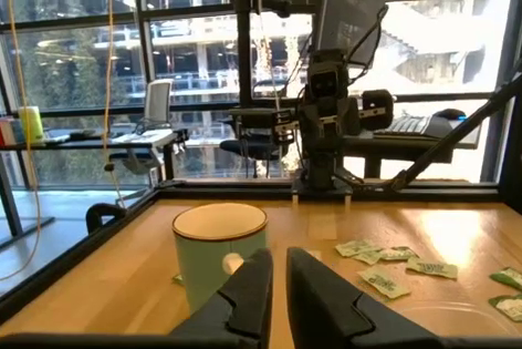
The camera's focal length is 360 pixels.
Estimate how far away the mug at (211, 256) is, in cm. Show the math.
Actual span ~ 8.1 cm
Edges: (179, 262), (264, 247)
Span in pixels = sqrt((264 - 179)**2 + (262 - 247)**2) = 86 px
Distance = focal length * actual span / span in pixels = 360 * 8.1 / 86 = 33.9 cm
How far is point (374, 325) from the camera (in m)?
0.063
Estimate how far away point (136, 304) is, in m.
0.431
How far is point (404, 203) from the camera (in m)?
0.717
